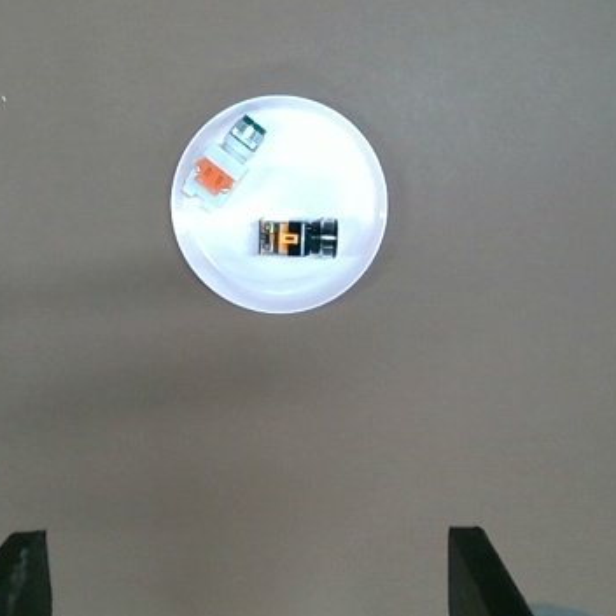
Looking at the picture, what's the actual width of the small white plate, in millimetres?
I'd put it at 184 mm.
